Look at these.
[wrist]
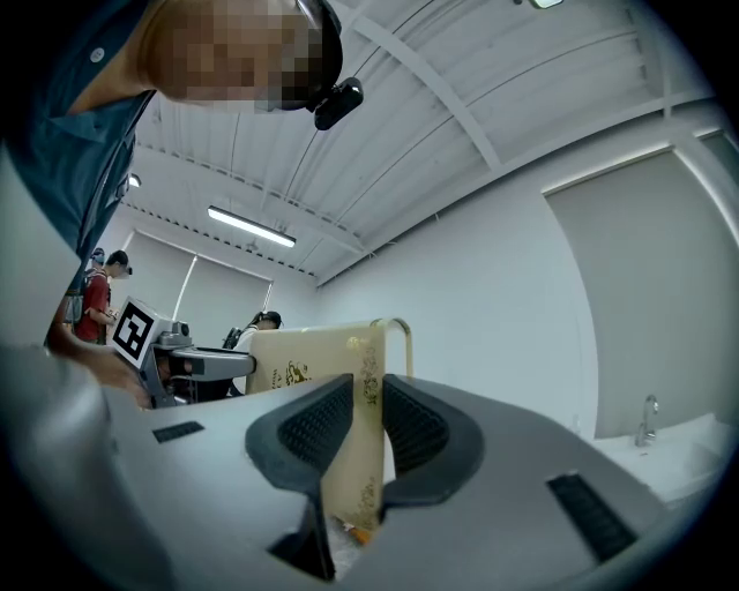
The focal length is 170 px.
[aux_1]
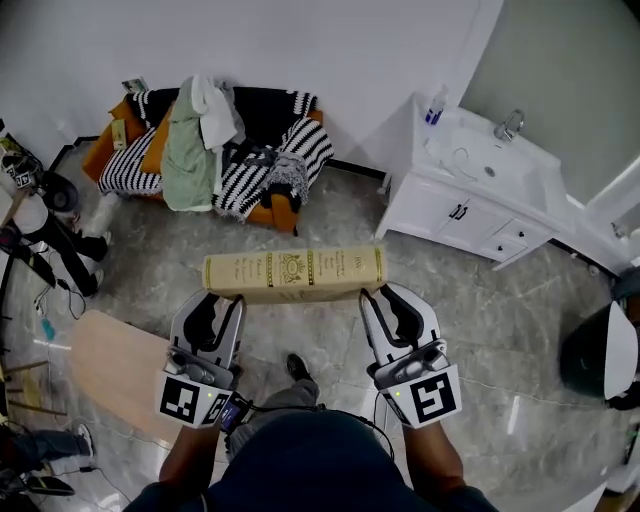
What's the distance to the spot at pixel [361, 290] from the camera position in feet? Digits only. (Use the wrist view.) 7.9
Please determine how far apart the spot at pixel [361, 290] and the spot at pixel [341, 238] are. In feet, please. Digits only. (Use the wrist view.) 2.5
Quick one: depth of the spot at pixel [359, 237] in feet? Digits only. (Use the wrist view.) 7.7
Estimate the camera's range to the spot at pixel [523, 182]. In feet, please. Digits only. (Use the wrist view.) 3.2
